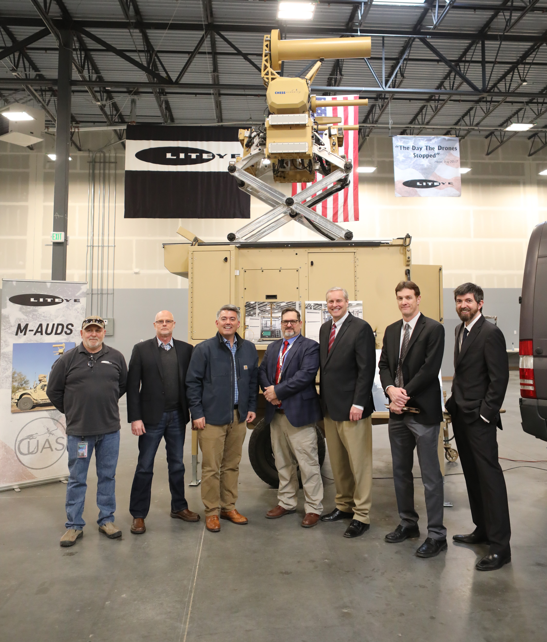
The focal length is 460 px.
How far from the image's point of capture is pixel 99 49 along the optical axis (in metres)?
10.4

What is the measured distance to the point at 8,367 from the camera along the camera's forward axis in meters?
4.68

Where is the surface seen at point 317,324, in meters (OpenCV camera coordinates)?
(0.43, 0.04, 4.44)

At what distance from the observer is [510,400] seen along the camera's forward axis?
35.2 ft

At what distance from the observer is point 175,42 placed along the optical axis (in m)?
10.4

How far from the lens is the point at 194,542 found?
343cm

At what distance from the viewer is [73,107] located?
43.0 ft

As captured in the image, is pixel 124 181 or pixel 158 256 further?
pixel 158 256

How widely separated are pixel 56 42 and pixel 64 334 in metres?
8.73

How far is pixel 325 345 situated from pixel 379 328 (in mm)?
852

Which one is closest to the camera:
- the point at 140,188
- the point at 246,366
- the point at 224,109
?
the point at 246,366

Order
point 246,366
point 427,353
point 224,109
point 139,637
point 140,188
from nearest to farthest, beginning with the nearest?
point 139,637 < point 427,353 < point 246,366 < point 140,188 < point 224,109

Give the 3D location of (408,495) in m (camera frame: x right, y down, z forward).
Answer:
(1.01, 1.30, 3.42)

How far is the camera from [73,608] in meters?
2.57

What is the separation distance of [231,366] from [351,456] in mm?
1201

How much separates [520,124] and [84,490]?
12394 mm

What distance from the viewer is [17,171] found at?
14.2m

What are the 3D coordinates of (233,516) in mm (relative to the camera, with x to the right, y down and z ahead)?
(-338, 1638, 3814)

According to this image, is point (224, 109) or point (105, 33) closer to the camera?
point (105, 33)

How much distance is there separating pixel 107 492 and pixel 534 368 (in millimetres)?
3457

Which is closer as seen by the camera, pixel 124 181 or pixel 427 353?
pixel 427 353

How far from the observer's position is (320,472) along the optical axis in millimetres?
4684

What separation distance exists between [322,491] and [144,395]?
168 centimetres
